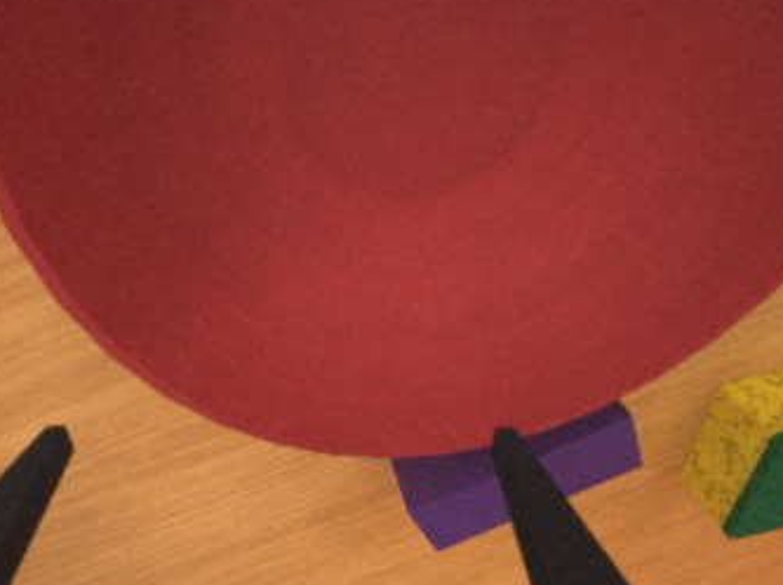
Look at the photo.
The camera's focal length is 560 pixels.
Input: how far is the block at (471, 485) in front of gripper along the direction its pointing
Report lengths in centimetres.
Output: 5.1 cm or so.
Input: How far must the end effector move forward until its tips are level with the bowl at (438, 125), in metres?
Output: Roughly 0.076 m.
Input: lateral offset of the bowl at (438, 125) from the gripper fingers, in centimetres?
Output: It comes to 4.0 cm right.
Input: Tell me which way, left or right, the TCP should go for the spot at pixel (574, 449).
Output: Right, as far as I can tell.
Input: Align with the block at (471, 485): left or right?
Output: Right for the block at (471, 485).
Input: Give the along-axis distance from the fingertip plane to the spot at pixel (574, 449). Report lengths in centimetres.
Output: Looks like 5.6 cm.
